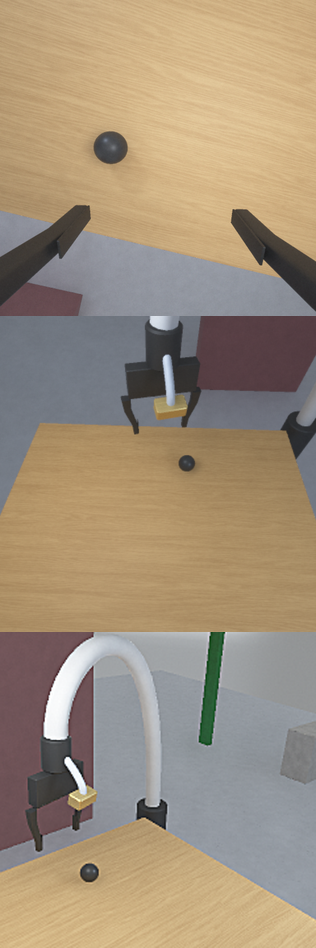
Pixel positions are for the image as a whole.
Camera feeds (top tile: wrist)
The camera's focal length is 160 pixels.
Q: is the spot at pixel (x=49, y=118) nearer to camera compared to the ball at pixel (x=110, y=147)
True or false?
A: False
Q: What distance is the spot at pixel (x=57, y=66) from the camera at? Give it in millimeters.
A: About 212 millimeters
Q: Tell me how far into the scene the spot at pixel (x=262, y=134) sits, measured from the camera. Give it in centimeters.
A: About 23 centimeters
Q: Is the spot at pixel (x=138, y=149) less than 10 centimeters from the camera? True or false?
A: False
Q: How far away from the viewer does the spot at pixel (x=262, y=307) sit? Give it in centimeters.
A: About 129 centimeters
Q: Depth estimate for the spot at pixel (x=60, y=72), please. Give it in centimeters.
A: About 21 centimeters
